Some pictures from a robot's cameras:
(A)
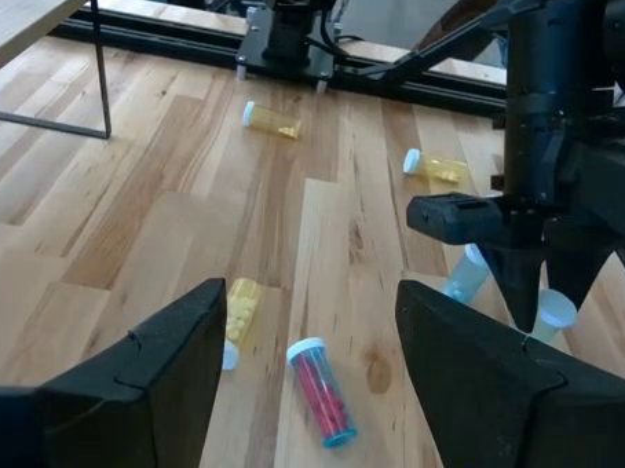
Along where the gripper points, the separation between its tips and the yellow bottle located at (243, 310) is 18.6 cm.
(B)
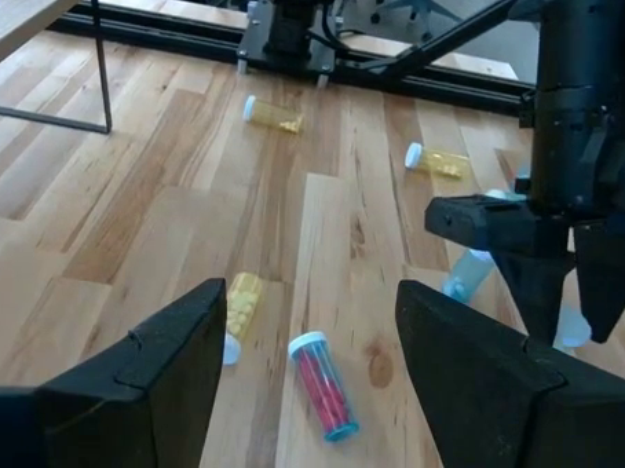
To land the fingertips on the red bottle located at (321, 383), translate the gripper 1.5 cm right, 13.0 cm down and 12.7 cm forward.
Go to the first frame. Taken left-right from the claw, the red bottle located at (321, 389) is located 1.5 cm right.
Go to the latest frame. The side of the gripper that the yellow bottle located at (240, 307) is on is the left.
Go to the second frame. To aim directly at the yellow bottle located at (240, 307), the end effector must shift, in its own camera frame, down.
